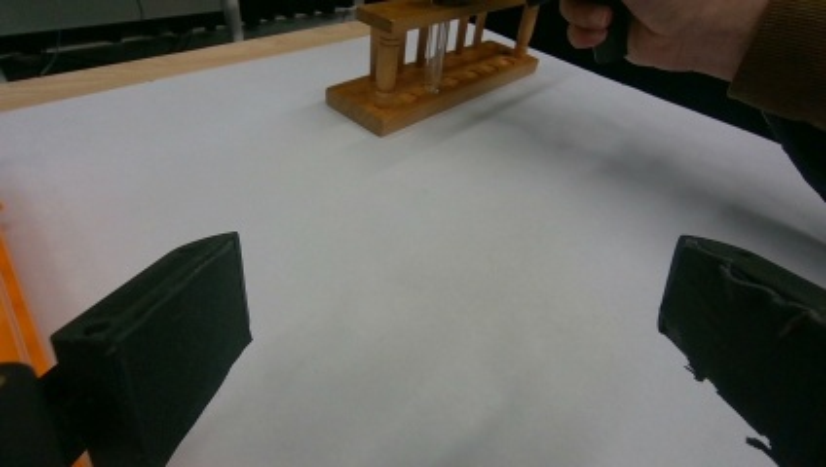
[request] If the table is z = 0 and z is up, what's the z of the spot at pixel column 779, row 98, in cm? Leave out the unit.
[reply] 8.1
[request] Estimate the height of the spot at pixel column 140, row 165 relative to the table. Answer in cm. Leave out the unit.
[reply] 0.0
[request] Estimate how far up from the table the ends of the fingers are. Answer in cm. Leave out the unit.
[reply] 9.0
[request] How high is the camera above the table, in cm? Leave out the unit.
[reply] 17.1
